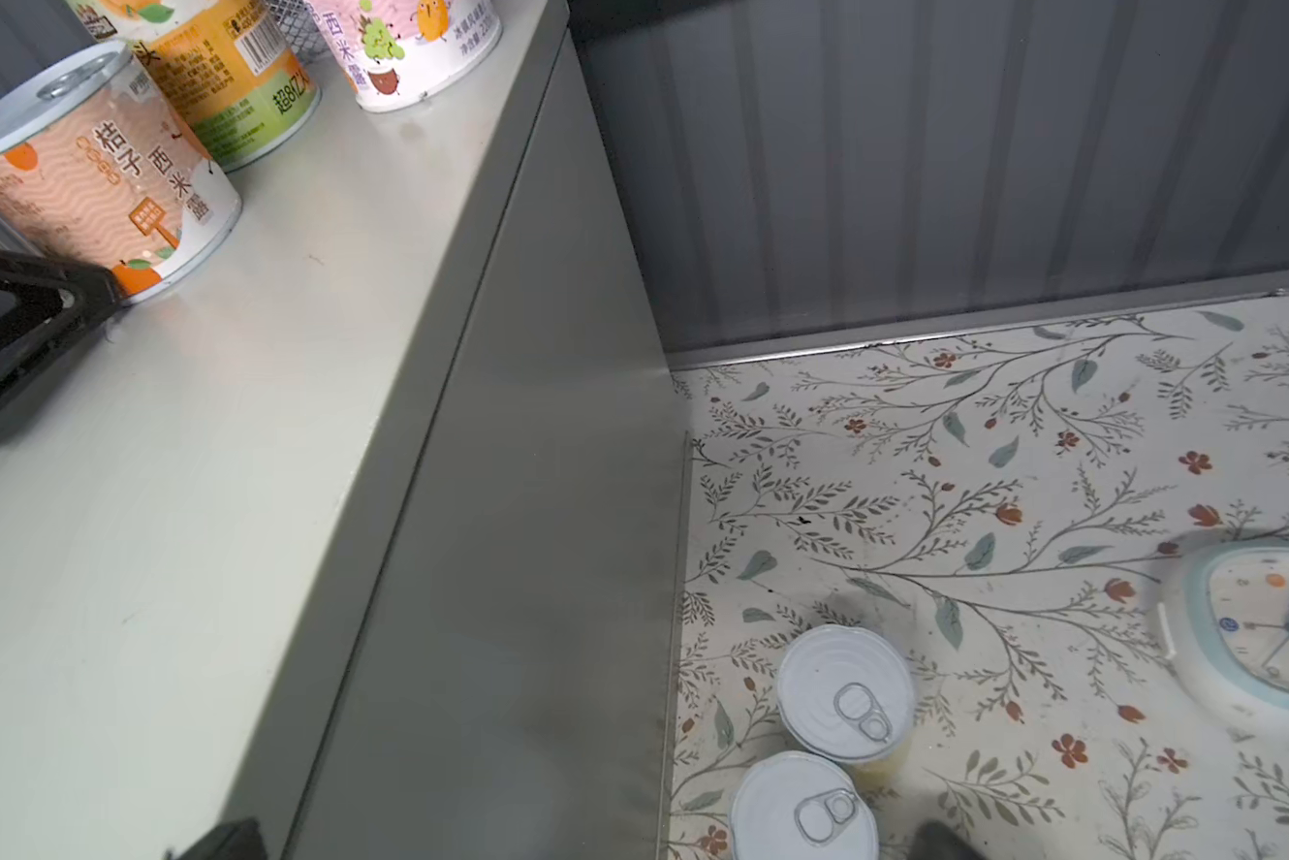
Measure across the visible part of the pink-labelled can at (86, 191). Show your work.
Actual size ≈ 7.1 cm
Edges: (28, 237), (181, 118)
Apparent size = √((181 − 28)² + (237 − 118)²) = 194 px
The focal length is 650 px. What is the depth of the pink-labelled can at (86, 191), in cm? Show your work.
Distance from the camera = focal length × actual size / apparent size = 650 × 7.1 / 194 = 23.8 cm
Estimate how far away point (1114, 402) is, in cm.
47.7
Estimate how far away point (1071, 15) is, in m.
0.41
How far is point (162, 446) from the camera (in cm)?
19.7
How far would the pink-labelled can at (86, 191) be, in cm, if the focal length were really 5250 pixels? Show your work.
Distance from the camera = focal length × actual size / apparent size = 5250 × 7.1 / 194 = 192.1 cm
